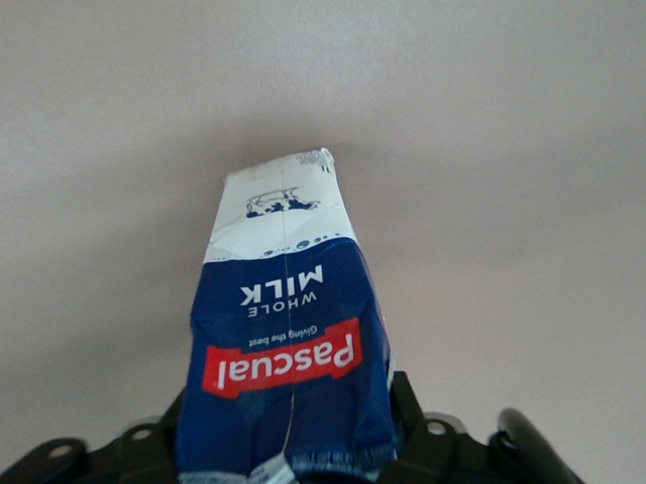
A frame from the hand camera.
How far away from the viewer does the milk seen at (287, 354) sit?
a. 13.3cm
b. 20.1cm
a
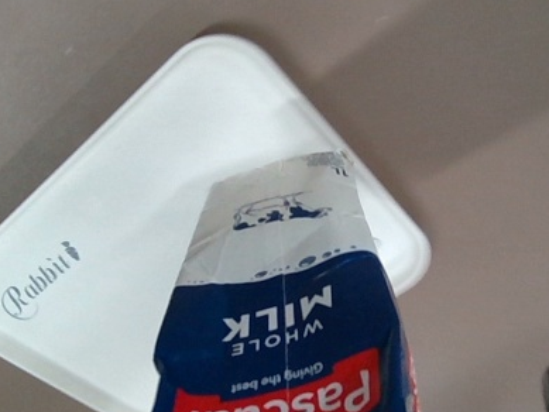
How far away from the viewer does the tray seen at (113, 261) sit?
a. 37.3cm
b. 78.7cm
a
